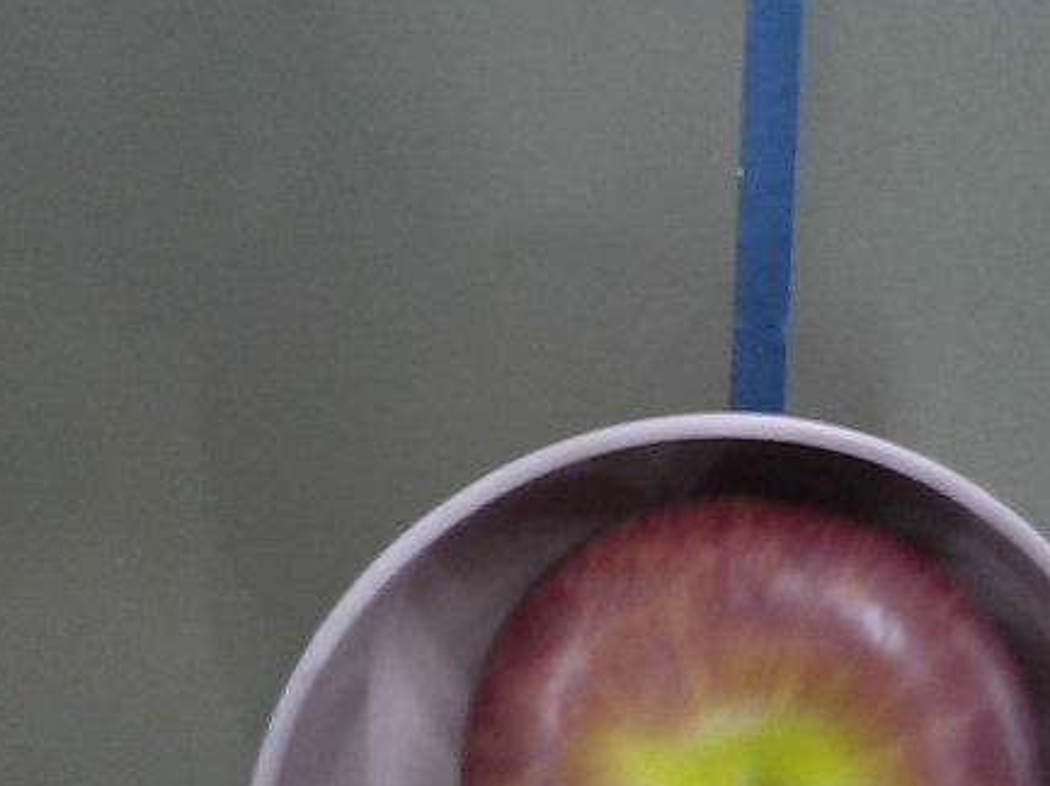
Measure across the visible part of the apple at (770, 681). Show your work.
Actual size ~ 7.8 cm
Endpoints: (478, 681), (1019, 681)
Apparent size = 1019 - 478 = 541 px
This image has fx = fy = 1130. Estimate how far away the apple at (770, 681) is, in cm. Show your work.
Depth = focal length * actual size / apparent size = 1130 * 7.8 / 541 = 16.3 cm
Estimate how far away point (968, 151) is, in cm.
19.7
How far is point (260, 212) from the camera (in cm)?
19.0
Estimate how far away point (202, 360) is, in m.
0.191
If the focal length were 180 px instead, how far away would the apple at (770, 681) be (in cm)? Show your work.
Depth = focal length * actual size / apparent size = 180 * 7.8 / 541 = 2.6 cm
